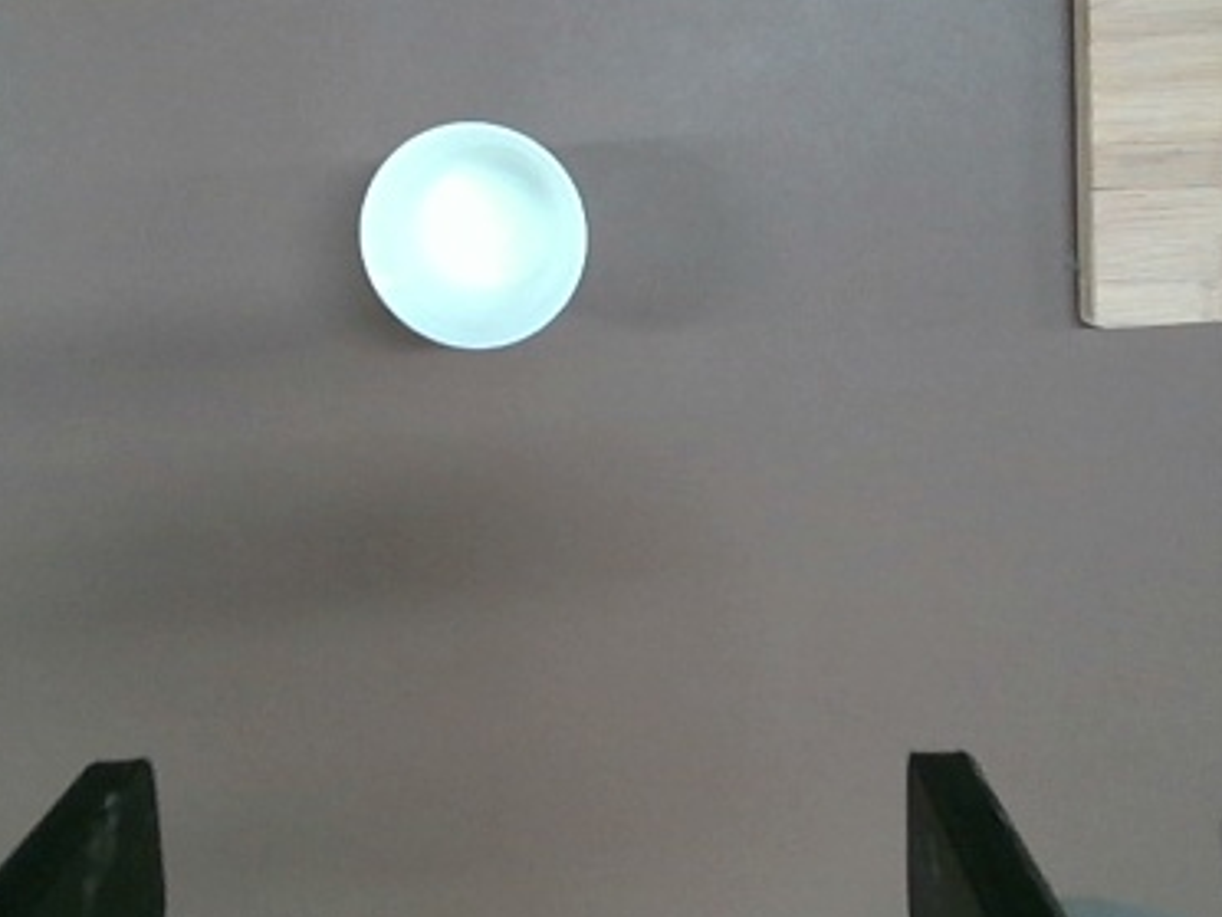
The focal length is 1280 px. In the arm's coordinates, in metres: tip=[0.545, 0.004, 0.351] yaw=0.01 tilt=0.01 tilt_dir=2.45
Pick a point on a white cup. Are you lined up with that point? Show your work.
White cup: at (471, 221)
Spot straight below the gripper: (584, 361)
Offset right in the image ≈ -0.038 m
Offset up in the image ≈ 0.059 m
Image right, in the arm's axes = (cos(yaw), sin(yaw)) = (cos(0.01), sin(0.01)) = (1.000, 0.010)
Image up, in the arm's axes = (-sin(yaw), cos(yaw)) = (-0.010, 1.000)
Move = offset right · image right + offset up · image up = -0.038 · (1.000, 0.010) + 0.059 · (-0.010, 1.000) = (-0.039, 0.059) m
Target = tip + move = (0.545, 0.004) + (-0.039, 0.059) = (0.506, 0.063) m
Distance to move = √((-0.039)² + 0.059²) = 0.071 m
Lined up (within 0.02 m)? 0.071 ≥ 0.02, so no
